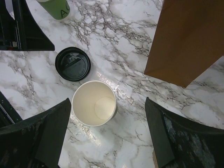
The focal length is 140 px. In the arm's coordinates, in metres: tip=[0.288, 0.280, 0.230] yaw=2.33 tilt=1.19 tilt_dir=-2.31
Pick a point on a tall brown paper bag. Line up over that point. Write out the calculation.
Tall brown paper bag: at (189, 38)
Where the gripper would land: (124, 117)
Gap right in the image ≈ 0.116 m
Gap up in the image ≈ 0.102 m
Image right, in the arm's axes = (cos(yaw), sin(yaw)) = (cos(2.33), sin(2.33)) = (-0.688, 0.725)
Image up, in the arm's axes = (-sin(yaw), cos(yaw)) = (-0.725, -0.688)
Move = gap right × image right + gap up × image up = 0.116 × (-0.688, 0.725) + 0.102 × (-0.725, -0.688) = (-0.154, 0.014) m
New position = tip + move = (0.288, 0.280) + (-0.154, 0.014) = (0.134, 0.294) m
Distance to move = √((-0.154)² + 0.014²) = 0.155 m
Lined up before the move (within 0.02 m)? 0.155 ≥ 0.02, so no
